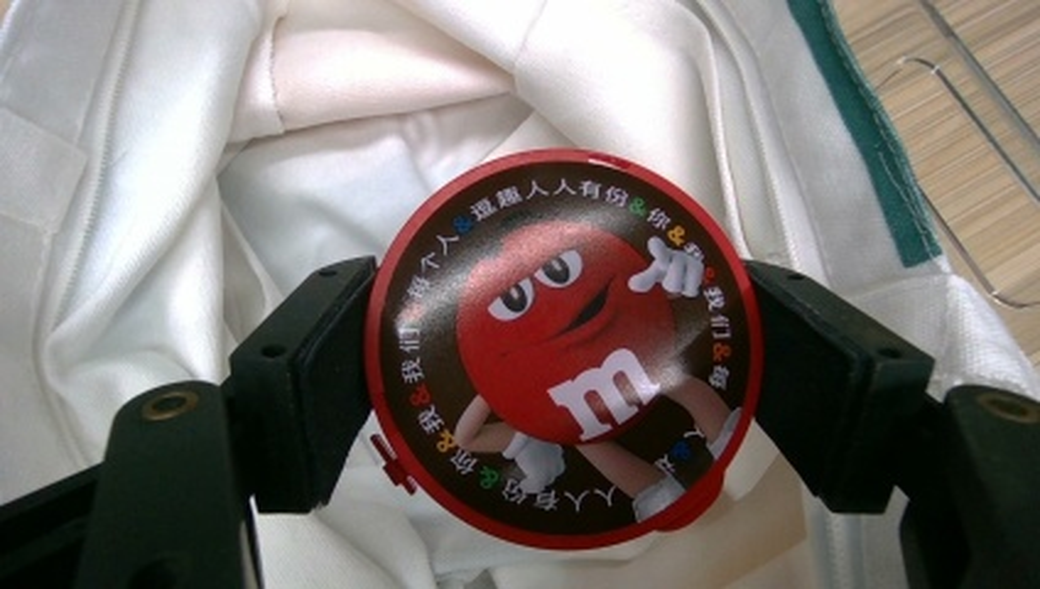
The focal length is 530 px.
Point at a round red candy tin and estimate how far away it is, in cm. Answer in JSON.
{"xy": [565, 334], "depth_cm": 8.1}
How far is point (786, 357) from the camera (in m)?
0.085
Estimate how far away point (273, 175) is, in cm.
20.9
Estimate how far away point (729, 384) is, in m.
0.081
